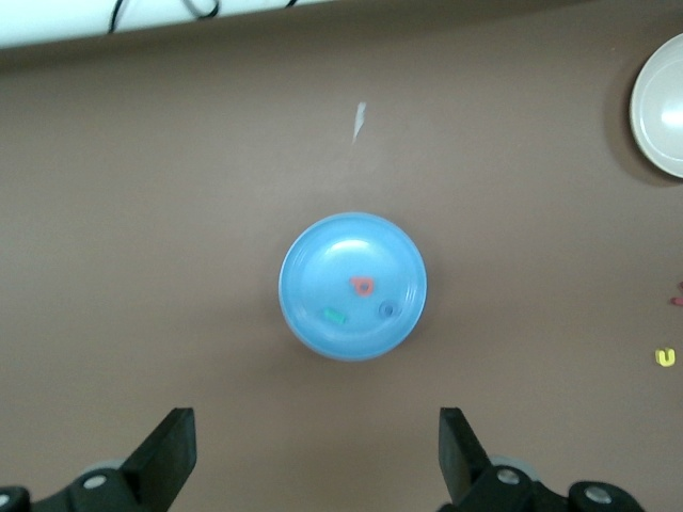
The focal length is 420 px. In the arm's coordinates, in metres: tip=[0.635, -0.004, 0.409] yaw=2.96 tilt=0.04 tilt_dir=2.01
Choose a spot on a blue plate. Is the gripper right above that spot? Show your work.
Blue plate: pixel (320, 268)
Where the gripper would land: (330, 270)
Gap right in the picture ≈ -0.014 m
Gap up in the picture ≈ 0.005 m
Picture right, in the arm's axes = (cos(yaw), sin(yaw)) = (cos(2.96), sin(2.96)) = (-0.984, 0.181)
Picture up, in the arm's axes = (-sin(yaw), cos(yaw)) = (-0.181, -0.984)
Move = gap right × picture right + gap up × picture up = -0.014 × (-0.984, 0.181) + 0.005 × (-0.181, -0.984) = (0.013, -0.007) m
New position = tip + move = (0.635, -0.004) + (0.013, -0.007) = (0.648, -0.011) m
Length of the move = √(0.013² + (-0.007)²) = 0.015 m
Lined up (within 0.02 m)? 0.015 < 0.02, so yes
